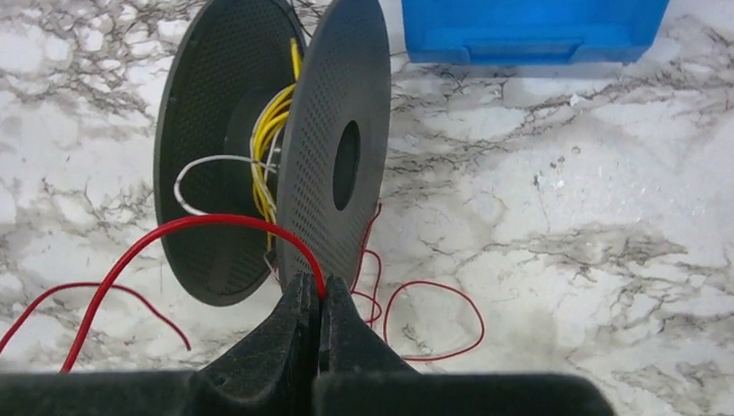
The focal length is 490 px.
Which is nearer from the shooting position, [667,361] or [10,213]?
[667,361]

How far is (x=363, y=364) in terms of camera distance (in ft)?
0.26

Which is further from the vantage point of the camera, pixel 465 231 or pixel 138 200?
pixel 138 200

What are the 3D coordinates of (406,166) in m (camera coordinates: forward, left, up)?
(0.391, -0.031, 0.032)

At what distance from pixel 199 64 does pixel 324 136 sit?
69 millimetres

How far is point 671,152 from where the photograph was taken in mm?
353

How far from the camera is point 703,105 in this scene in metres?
0.35

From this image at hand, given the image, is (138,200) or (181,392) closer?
(181,392)

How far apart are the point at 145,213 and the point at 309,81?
301 millimetres

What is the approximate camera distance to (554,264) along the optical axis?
0.36 metres

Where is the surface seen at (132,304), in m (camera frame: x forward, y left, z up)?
(0.439, 0.219, -0.089)

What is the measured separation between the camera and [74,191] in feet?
1.50

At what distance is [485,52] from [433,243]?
144 mm

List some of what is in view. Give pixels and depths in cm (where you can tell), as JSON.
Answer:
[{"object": "red cable", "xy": [201, 219]}, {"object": "blue bin", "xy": [559, 9], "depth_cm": 37.1}]

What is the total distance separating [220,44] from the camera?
248 mm

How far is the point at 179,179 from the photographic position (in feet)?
0.75

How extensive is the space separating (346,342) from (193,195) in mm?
177

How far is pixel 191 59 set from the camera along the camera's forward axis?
0.740 feet
